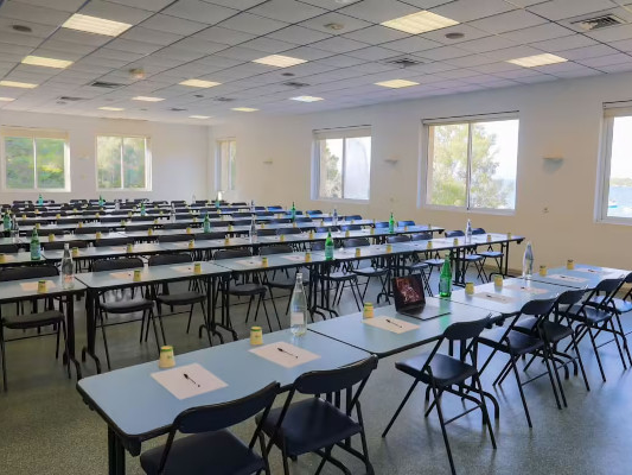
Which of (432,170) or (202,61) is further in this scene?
(432,170)

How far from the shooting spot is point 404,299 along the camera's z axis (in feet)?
11.8

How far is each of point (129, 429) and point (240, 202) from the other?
14142 millimetres

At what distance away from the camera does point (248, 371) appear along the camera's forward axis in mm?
2521

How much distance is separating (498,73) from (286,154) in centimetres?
771

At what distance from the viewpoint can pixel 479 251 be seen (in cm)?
927

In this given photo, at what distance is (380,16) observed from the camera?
5413mm

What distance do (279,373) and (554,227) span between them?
767 cm

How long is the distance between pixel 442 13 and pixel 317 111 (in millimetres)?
8458

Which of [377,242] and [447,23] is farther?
[377,242]

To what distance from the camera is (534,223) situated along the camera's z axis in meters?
9.17

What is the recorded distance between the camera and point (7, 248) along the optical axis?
6.21m

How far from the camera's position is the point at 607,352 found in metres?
5.09

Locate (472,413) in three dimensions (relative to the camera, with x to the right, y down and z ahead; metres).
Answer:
(1.10, 1.23, 3.71)

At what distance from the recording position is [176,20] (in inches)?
231

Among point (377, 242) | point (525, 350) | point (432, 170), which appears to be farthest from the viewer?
point (432, 170)

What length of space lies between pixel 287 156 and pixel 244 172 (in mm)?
2178

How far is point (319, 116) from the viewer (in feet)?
44.9

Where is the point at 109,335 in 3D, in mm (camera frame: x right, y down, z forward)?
(-2060, 980, 5494)

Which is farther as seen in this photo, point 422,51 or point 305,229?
point 305,229

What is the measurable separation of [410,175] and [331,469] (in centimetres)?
884

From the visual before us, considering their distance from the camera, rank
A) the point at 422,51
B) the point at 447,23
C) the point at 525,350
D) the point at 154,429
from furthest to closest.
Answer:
the point at 422,51, the point at 447,23, the point at 525,350, the point at 154,429

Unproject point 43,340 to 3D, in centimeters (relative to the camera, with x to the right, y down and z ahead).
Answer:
(-261, 99, 530)
